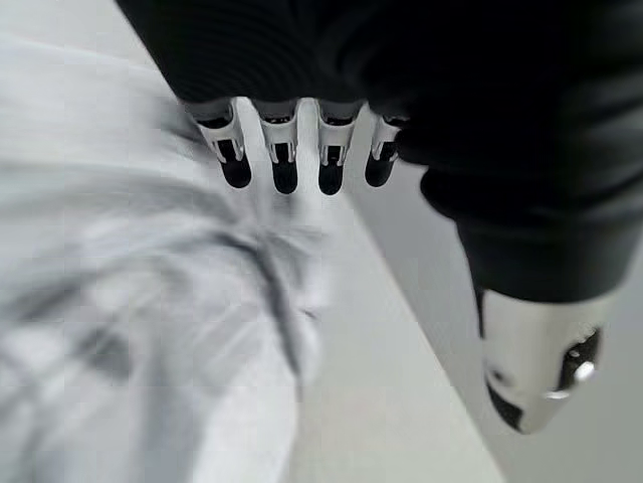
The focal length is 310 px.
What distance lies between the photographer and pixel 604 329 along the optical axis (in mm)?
493

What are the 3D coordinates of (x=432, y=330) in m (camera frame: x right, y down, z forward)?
(0.169, 0.116, 0.511)

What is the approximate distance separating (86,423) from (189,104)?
18.1 centimetres

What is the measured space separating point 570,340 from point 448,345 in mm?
451

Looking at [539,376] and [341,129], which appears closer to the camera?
[539,376]

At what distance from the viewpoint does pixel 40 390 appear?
0.540 ft

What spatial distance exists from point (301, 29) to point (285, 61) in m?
0.011

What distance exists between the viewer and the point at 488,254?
0.073 meters

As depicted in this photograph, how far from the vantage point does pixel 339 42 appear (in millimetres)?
61

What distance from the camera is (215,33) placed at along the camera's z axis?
0.067 meters

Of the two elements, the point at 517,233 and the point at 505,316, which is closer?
the point at 517,233

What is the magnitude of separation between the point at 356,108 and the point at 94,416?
0.217m

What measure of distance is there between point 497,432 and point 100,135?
640mm

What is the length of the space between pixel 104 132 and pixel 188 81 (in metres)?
0.179

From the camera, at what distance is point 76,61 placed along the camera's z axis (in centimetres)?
21.4

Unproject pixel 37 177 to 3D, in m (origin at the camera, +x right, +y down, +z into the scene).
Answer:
(-0.170, -0.048, 0.184)

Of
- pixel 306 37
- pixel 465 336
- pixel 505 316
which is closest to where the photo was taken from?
pixel 306 37

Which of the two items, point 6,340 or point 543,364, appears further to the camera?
point 6,340

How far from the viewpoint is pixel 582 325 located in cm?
8.9

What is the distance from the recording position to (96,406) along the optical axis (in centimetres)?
17.6

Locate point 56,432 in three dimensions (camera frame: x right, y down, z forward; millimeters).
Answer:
(-142, 91, 164)

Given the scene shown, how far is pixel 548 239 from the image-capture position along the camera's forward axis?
0.063 metres

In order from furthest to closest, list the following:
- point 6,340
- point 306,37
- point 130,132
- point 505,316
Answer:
point 130,132 → point 6,340 → point 505,316 → point 306,37
